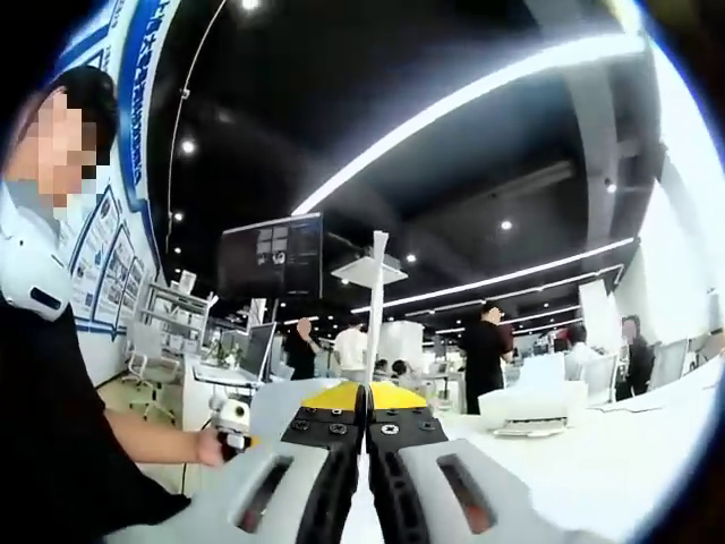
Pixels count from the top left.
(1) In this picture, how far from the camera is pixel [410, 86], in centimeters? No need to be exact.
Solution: Depth: 154 centimeters.
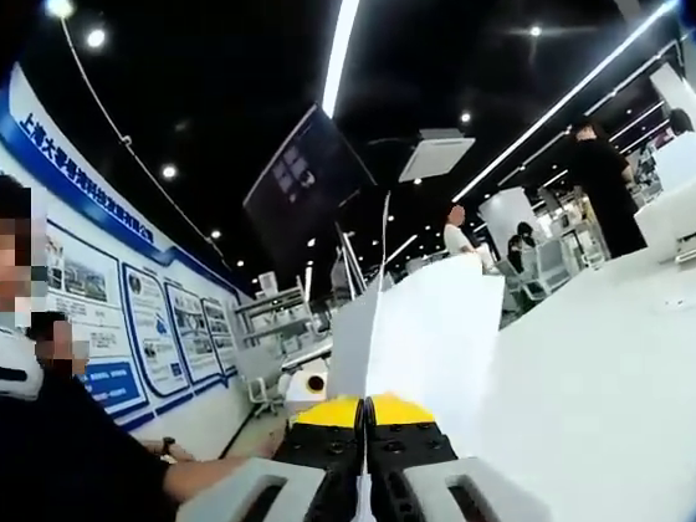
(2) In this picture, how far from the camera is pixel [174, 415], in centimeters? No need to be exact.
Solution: Depth: 147 centimeters.
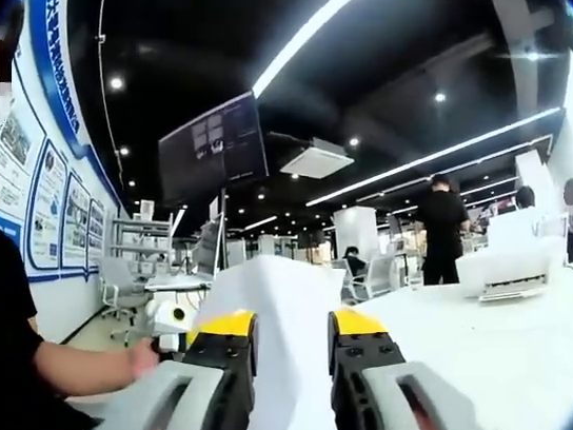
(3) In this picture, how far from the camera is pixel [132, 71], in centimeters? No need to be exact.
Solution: Depth: 169 centimeters.
